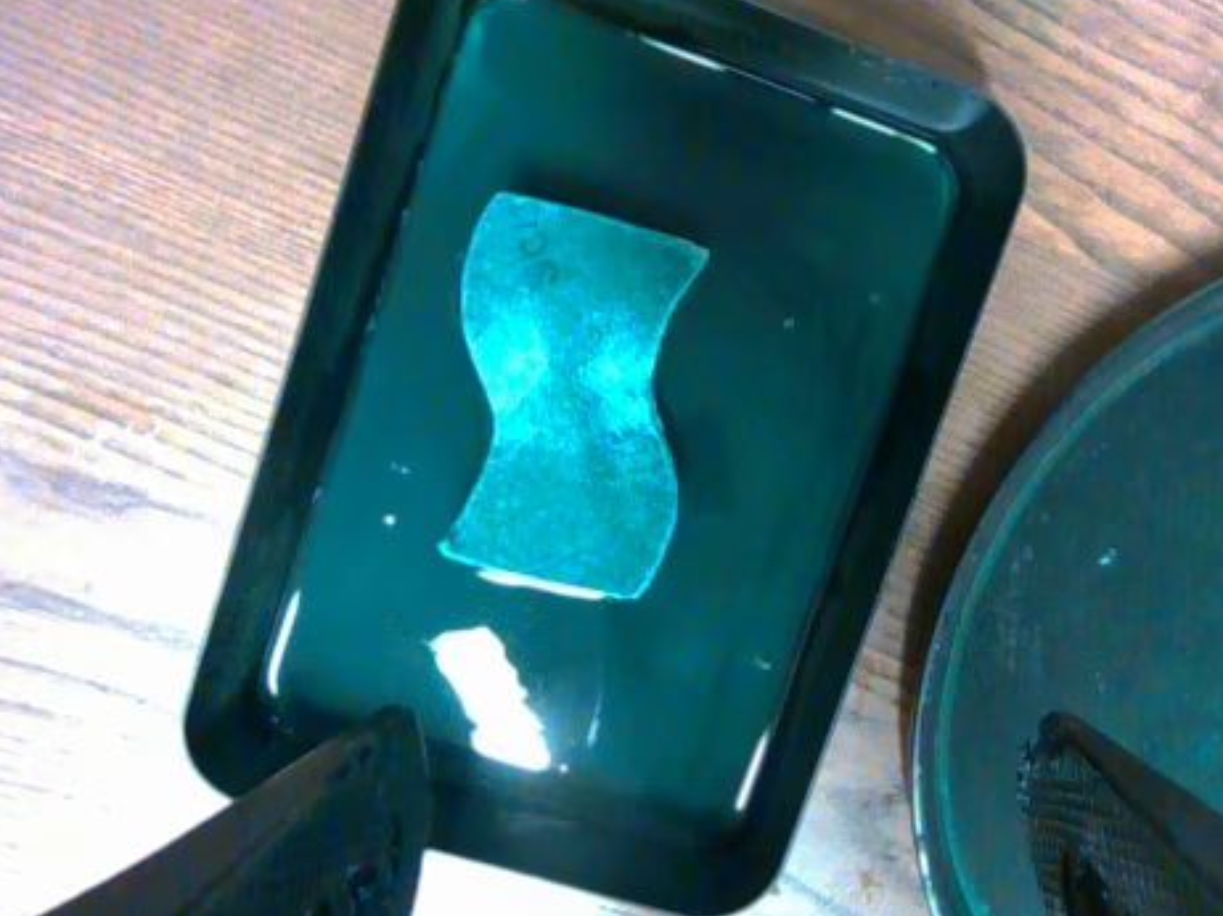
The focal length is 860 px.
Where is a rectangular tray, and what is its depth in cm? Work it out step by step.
Location: (618, 93)
Endpoints: (299, 339), (900, 519)
Size in pixels = √((900 - 299)² + (519 - 339)²) = 627 px
Real size ≈ 18.8 cm
Depth = focal length × real size / size in pixels = 860 × 18.8 / 627 = 25.8 cm
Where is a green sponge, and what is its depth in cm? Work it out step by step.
Location: (575, 279)
Endpoints: (547, 588), (590, 212)
Size in pixels = √((590 - 547)² + (588 - 212)²) = 378 px
Real size ≈ 11.6 cm
Depth = focal length × real size / size in pixels = 860 × 11.6 / 378 = 26.4 cm
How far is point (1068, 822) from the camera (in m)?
0.09
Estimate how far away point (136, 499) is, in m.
0.28
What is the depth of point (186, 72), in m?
0.27
